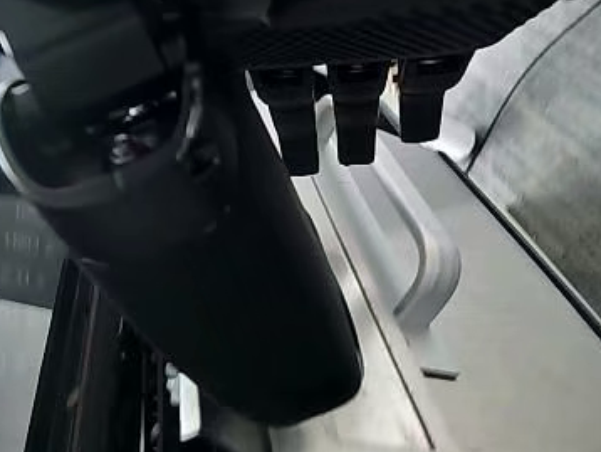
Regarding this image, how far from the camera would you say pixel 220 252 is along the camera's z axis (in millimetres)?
71

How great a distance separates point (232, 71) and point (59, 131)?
2.2cm

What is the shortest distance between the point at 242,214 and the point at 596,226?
79.2 cm

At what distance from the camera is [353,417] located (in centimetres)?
15.6

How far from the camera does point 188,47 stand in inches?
2.18

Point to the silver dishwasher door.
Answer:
(516,404)

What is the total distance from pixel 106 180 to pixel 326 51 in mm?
33

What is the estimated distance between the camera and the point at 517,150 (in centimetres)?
91.1

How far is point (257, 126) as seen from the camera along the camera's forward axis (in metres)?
0.069

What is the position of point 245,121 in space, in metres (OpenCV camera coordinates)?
(-0.007, -0.013, 0.065)

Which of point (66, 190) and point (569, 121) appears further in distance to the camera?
point (569, 121)

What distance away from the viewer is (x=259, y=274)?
0.077 m

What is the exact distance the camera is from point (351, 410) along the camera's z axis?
0.517 feet

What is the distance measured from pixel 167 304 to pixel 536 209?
863 millimetres

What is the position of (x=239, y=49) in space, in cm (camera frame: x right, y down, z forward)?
(-0.8, -2.2, 6.2)

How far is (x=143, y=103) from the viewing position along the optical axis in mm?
57

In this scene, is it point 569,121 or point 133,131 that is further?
point 569,121
